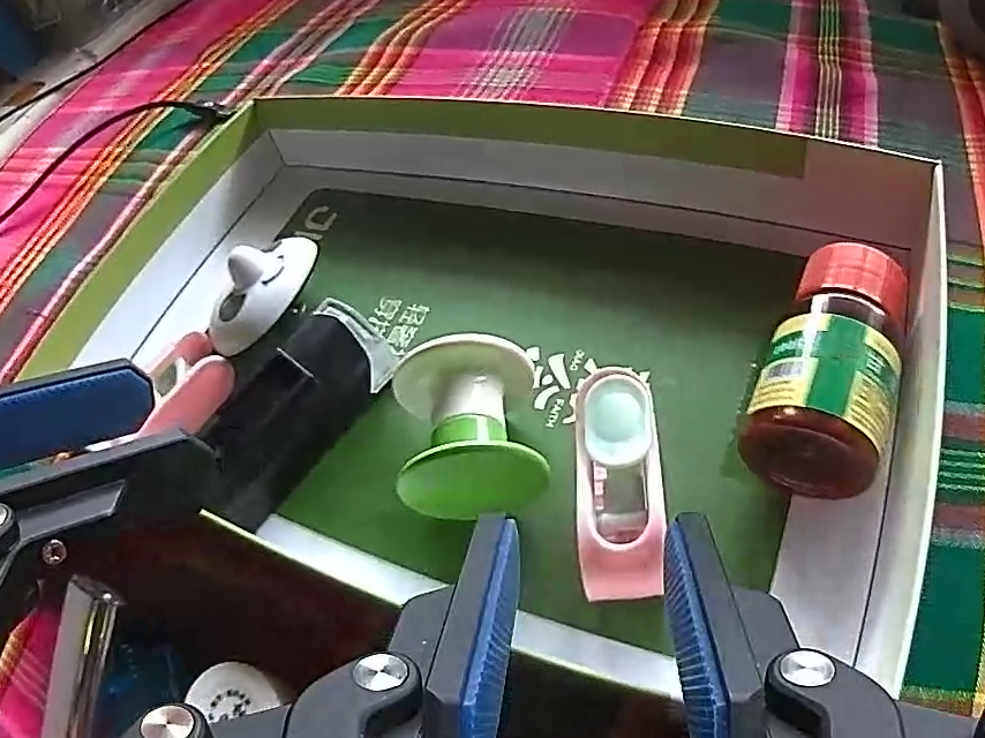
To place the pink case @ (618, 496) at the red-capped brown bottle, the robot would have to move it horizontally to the right in the image.
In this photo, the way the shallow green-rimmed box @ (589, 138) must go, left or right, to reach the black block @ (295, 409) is left.
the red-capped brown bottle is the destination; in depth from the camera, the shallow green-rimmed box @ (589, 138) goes closer
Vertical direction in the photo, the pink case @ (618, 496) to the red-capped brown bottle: up.
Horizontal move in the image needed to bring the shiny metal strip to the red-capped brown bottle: right.
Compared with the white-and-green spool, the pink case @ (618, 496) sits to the right in the photo.
